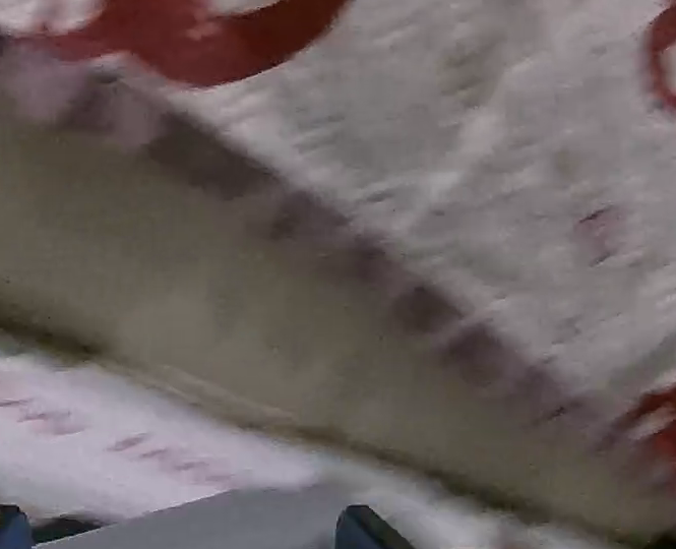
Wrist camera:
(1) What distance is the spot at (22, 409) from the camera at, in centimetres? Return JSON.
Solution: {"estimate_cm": 49.7}
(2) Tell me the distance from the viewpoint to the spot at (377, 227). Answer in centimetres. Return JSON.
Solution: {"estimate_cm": 55.4}
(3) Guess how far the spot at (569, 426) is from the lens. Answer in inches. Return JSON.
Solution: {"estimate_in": 25.4}
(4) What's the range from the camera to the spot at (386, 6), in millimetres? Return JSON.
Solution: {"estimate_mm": 491}
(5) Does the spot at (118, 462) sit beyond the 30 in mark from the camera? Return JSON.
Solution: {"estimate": false}
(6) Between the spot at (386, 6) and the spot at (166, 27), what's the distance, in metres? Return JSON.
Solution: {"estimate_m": 0.148}
